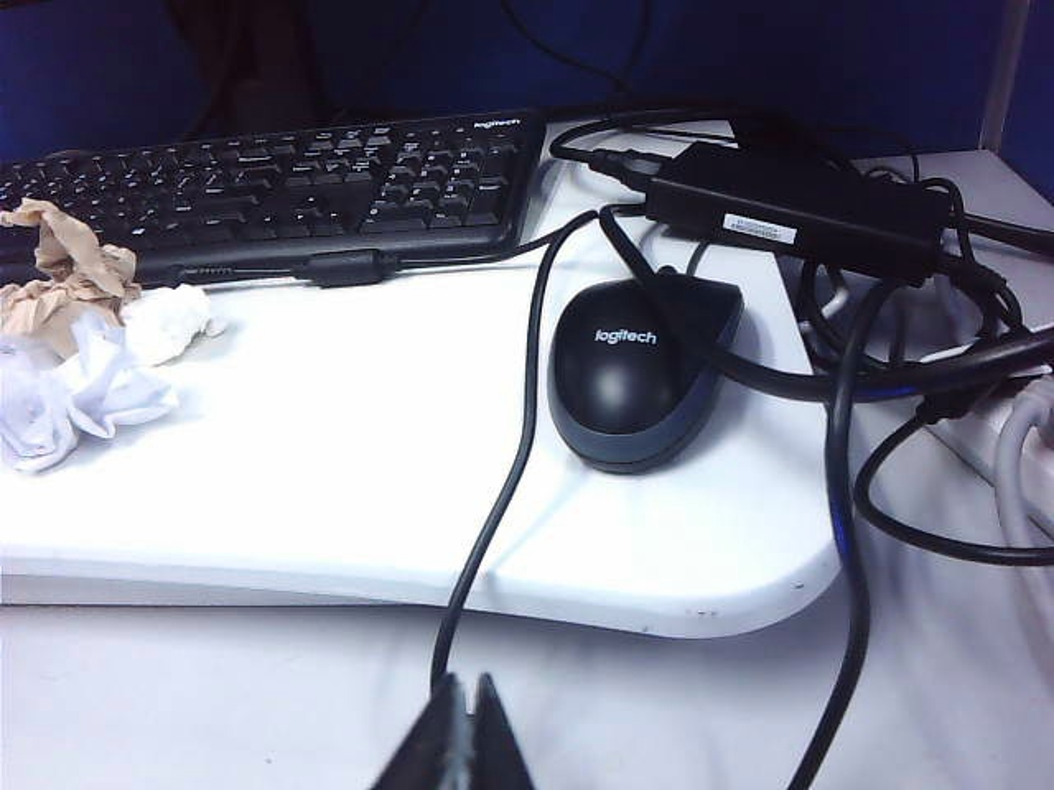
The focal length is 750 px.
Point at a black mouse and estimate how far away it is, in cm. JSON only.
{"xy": [631, 394], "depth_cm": 22.7}
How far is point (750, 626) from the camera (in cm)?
19.9
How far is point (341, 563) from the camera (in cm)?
22.5
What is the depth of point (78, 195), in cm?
47.0
